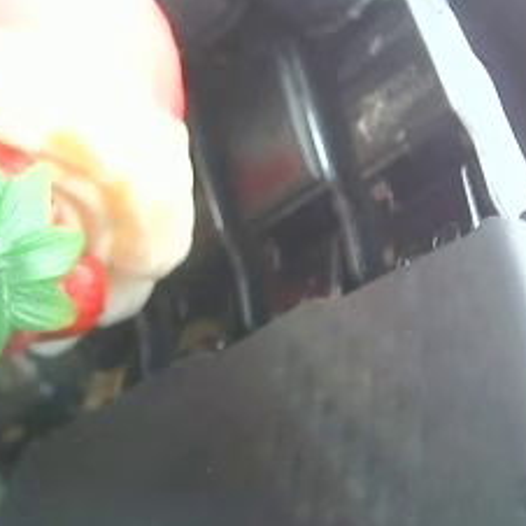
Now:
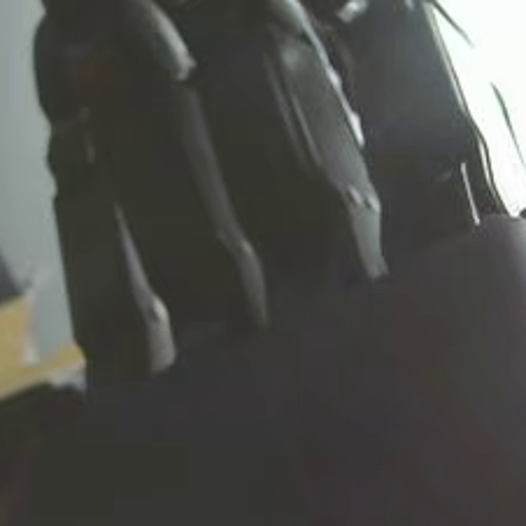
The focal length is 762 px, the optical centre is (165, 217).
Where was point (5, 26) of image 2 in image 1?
out of view
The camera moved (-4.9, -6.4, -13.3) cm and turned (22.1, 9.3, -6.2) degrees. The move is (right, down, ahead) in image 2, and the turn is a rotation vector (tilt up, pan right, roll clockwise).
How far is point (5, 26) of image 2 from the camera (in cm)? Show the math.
Match in image 1: out of view, so can't triangulate
Depth by eye ≈ 31.4 cm
